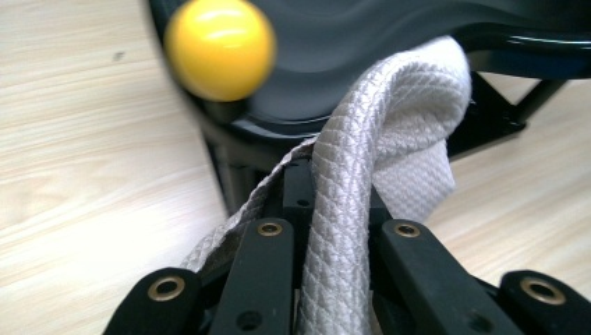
- Estimate depth: point (261, 92). In inches, please. Answer in JSON.
- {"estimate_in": 5.0}
- Distance of point (128, 169) from the lens? In inches, please. Answer in JSON.
- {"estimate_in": 8.8}
- How far off is point (417, 25) from whoever took this picture? In inches, please. Answer in JSON.
- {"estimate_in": 5.9}
- Depth reading at point (213, 219)? In inches, please. Answer in JSON.
- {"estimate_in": 8.2}
